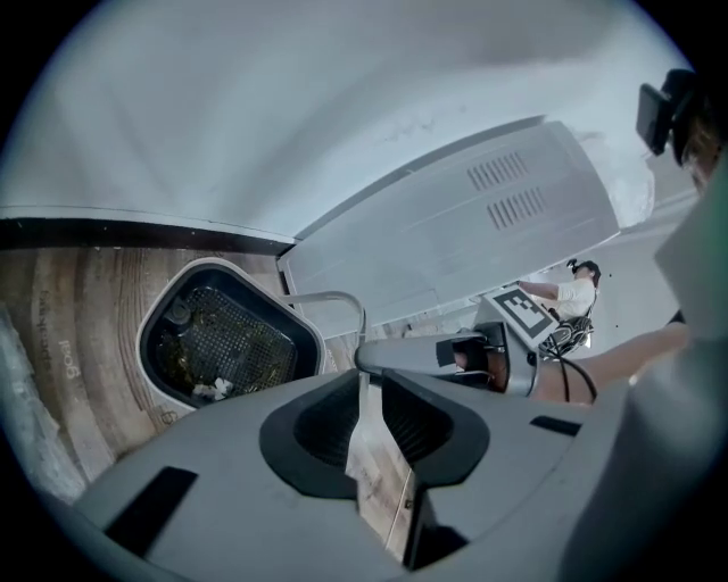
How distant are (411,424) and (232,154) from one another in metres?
0.314

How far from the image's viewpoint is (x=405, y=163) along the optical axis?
0.934 feet

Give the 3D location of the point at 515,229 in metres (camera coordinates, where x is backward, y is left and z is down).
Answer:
(-0.226, -0.254, -0.104)

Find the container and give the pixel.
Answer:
(224, 335)

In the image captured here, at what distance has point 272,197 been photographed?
0.254 m

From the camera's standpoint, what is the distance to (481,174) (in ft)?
0.779

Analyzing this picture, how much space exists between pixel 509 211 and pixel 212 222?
517 mm

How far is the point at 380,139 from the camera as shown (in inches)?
8.42

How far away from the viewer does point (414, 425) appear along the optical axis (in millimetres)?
73

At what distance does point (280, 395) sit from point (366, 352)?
0.078 m

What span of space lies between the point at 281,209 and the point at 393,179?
0.744ft

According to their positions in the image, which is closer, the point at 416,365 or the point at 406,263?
the point at 416,365

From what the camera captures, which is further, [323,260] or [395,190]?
[323,260]

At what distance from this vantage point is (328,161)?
22.9cm

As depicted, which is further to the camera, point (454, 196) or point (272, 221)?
point (272, 221)

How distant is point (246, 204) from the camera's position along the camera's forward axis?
0.240 metres

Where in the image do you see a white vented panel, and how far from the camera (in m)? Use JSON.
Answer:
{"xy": [466, 216], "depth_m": 0.258}

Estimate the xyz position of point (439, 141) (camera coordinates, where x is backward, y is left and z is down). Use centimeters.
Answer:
(-24.2, -13.6, -27.4)

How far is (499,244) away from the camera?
0.241m
